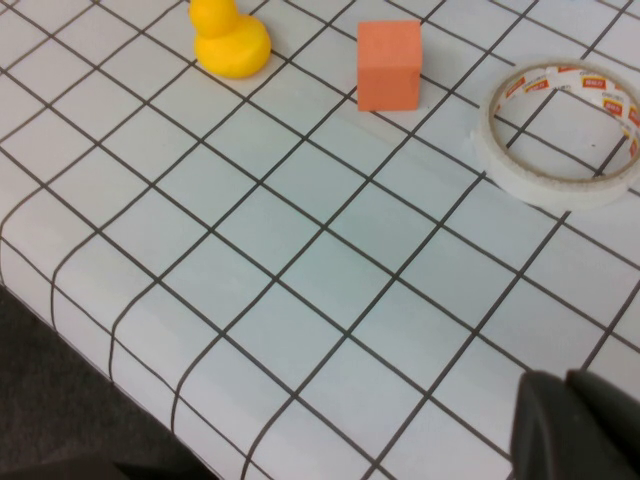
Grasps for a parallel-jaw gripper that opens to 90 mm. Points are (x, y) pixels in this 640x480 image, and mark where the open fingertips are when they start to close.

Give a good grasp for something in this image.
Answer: [[340, 79], [435, 78]]

